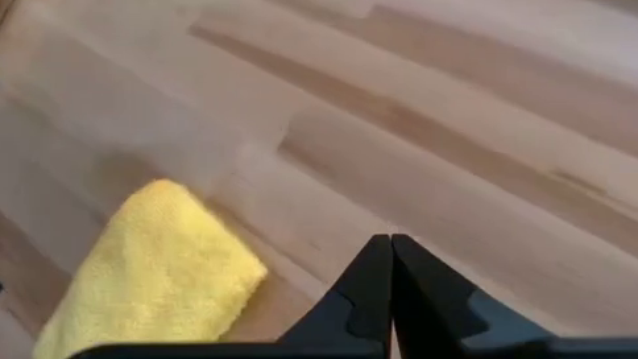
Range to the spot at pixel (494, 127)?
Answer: 224 mm
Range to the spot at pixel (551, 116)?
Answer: 216 mm
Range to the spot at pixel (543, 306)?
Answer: 195 mm
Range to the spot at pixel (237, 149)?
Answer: 273 mm
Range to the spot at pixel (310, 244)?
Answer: 242 mm
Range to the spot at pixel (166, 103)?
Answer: 301 mm
